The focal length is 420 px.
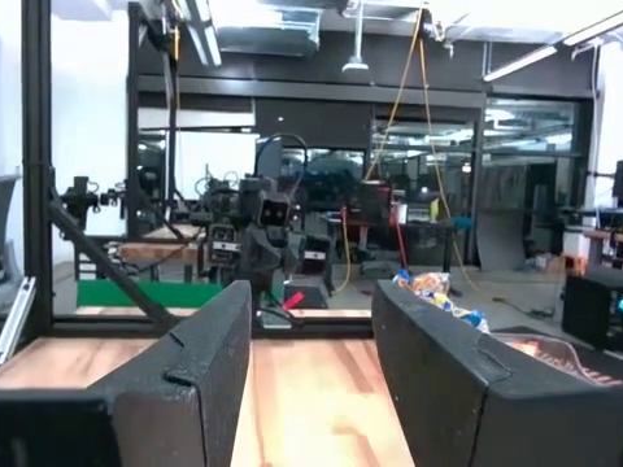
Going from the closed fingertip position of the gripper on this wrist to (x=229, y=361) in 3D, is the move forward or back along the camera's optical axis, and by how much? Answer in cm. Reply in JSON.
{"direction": "back", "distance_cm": 3.2}

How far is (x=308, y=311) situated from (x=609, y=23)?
5161mm

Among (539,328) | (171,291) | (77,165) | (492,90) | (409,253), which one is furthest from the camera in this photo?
(492,90)

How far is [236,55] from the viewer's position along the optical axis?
482.5 centimetres

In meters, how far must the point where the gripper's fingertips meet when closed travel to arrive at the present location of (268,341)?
0.67

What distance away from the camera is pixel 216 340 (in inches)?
2.83

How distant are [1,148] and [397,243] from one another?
371.4cm

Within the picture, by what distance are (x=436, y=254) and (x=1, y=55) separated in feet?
14.58

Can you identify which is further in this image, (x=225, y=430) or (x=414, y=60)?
(x=414, y=60)

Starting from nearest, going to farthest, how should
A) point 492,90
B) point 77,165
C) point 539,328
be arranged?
point 77,165 → point 539,328 → point 492,90

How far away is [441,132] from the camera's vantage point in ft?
17.21

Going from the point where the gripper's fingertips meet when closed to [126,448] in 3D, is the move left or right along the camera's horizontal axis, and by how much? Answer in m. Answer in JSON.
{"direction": "left", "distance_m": 0.019}

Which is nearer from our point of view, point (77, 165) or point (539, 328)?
point (77, 165)

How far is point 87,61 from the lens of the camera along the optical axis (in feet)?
9.93

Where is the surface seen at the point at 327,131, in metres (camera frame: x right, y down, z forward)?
(0.180, -1.191, 4.980)

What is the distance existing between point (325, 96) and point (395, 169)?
3.926 feet

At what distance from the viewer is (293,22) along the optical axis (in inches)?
166.84

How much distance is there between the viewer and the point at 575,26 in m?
4.70

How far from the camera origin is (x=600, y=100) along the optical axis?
5.23 metres

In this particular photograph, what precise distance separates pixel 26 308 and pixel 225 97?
4.50m

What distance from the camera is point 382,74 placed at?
5.06 meters

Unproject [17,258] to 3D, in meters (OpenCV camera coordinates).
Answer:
(-1.726, 0.149, 2.354)

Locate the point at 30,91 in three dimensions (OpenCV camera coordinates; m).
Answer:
(-0.459, -0.232, 0.655)

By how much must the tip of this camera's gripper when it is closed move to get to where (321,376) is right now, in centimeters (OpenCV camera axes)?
(1.0, 19.1, 51.2)

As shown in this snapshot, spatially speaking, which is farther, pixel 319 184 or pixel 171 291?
pixel 319 184

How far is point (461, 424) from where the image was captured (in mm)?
68

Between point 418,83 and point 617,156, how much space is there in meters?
2.36
